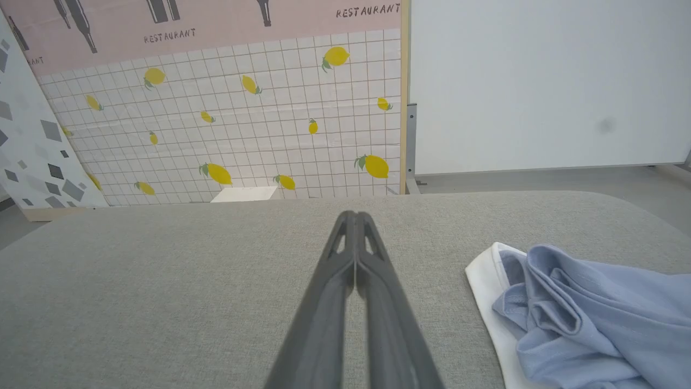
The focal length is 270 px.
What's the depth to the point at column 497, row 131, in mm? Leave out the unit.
976
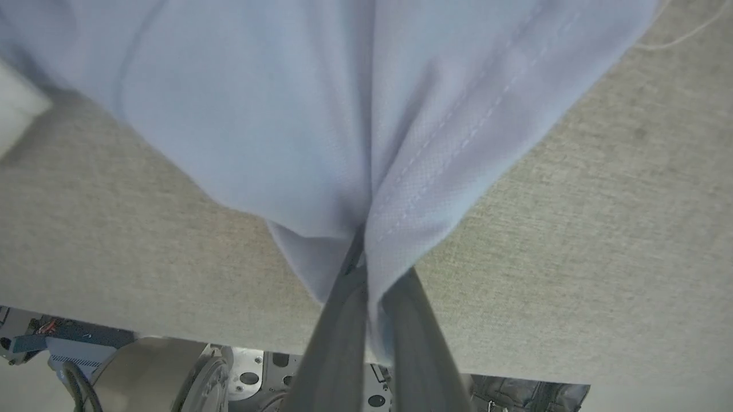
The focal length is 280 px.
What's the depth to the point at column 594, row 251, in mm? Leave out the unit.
150
